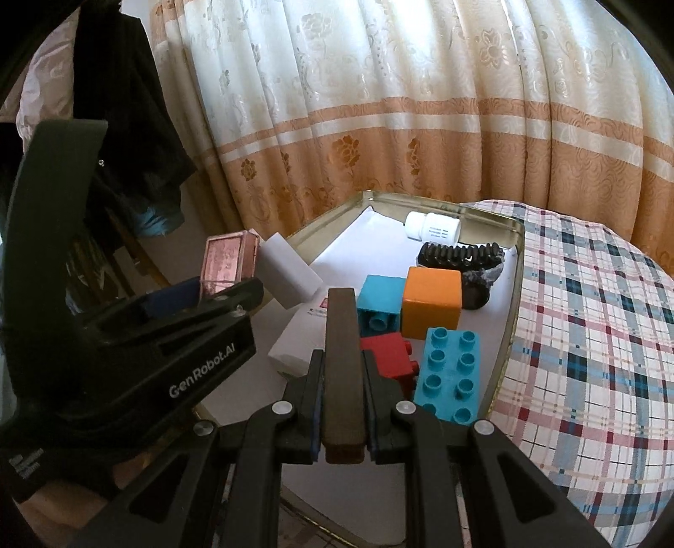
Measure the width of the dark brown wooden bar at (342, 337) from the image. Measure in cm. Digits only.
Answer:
1.6
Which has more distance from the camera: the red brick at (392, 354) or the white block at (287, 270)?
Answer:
white block
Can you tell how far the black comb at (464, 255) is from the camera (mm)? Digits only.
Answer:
182
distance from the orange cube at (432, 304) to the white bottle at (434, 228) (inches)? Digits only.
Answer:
4.8
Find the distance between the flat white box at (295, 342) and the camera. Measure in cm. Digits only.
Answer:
16.1
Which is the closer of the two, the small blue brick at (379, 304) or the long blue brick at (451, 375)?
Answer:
long blue brick
